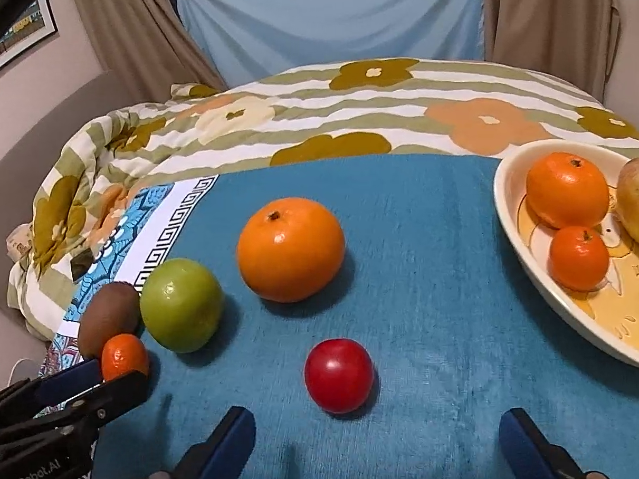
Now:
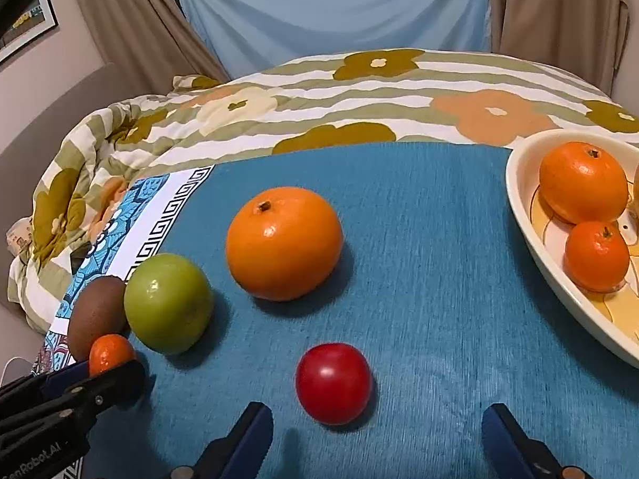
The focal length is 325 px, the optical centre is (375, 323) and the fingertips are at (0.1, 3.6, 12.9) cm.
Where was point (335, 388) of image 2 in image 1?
[340, 380]
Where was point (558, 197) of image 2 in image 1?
[543, 204]
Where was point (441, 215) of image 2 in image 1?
[435, 222]
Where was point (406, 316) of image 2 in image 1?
[403, 316]
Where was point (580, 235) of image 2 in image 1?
[562, 239]
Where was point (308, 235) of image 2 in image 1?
[313, 242]
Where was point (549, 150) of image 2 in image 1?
[535, 161]
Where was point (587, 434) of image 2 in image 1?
[573, 421]
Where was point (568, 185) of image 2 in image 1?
[552, 193]
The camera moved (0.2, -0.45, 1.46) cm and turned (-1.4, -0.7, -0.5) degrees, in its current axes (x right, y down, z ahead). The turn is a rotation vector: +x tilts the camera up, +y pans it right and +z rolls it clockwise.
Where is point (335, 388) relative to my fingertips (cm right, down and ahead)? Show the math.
Match in image 1: (340, 380)
Lens distortion: small
With the camera's turn undone = (340, 380) rotated by (1.4, 0.7, 0.5) degrees = (344, 371)
Parallax in y = 371 - 388 = -17 px
Pixels from centre = 371 - 323 = 48 px
Depth = (focal length * move down - pixels from centre * move ahead) / parallax = (325 * (-0.45) - 48 * 1.46) / (-17) = (-146.25 - 70.08) / (-17) = -216.33 / (-17) = 12.7 cm
Right of the camera = (x - centre x) * depth / focal length = (335 - 375) * 12.7 / 325 = -1.6 cm
Down from the camera = (y - centre y) * depth / focal length = (388 - 323) * 12.7 / 325 = 2.5 cm
From the fingertips = (right, down, depth) - fingertips = (-1.6, 2.5, 12.7) - (0.1, 3.6, 12.9) = (-1.7, -1.1, -0.2) cm
Would closing now pinch that exact spot? maybe
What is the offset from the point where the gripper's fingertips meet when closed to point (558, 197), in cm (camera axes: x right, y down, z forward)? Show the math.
Match in image 1: (543, 204)
Lens distortion: too large to triangulate
Estimated depth: about 15.2 cm
Right of the camera: about 10.3 cm
Down from the camera: about -7.2 cm
From the fingertips = (right, down, depth) - fingertips = (10.3, -7.2, 15.2) - (0.1, 3.6, 12.9) = (10.2, -10.8, 2.3) cm
Would closing now pinch that exact spot? no
